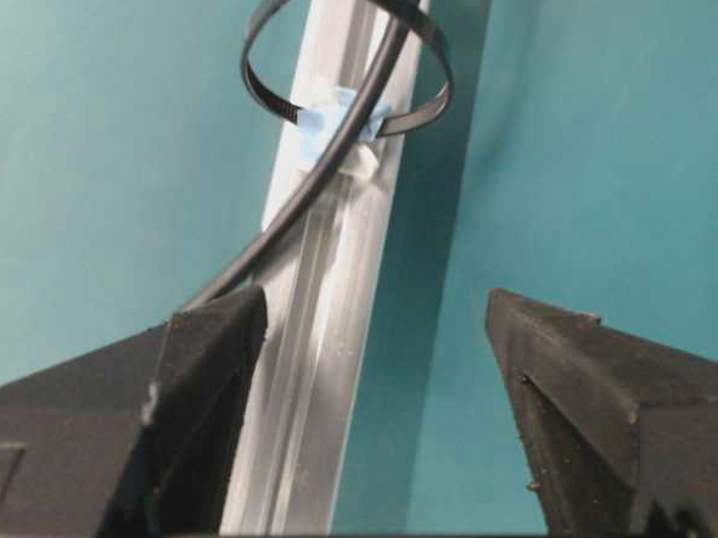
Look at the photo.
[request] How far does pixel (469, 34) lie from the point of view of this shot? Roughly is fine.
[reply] 23 cm
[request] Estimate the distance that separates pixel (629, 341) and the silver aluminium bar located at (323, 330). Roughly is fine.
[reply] 8 cm
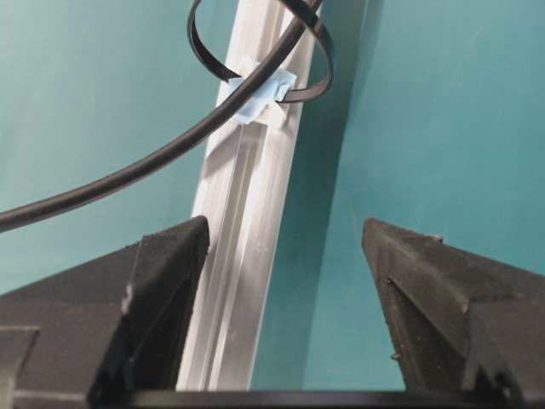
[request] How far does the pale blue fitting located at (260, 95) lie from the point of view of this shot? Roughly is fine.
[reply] 18 cm
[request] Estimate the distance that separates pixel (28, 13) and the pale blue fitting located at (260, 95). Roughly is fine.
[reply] 10 cm
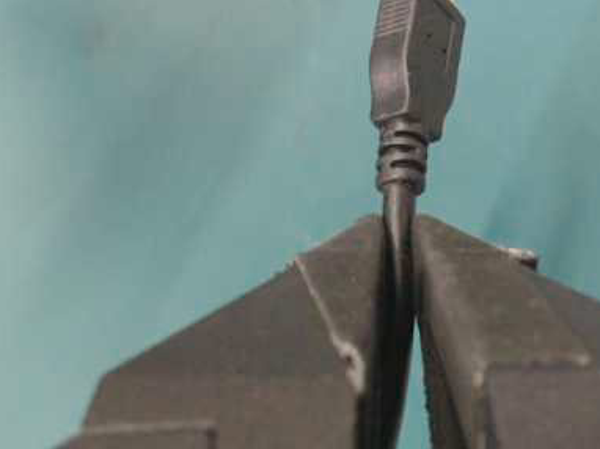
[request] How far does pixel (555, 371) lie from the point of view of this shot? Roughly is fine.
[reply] 9 cm
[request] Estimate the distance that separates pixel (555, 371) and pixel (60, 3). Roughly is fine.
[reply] 17 cm
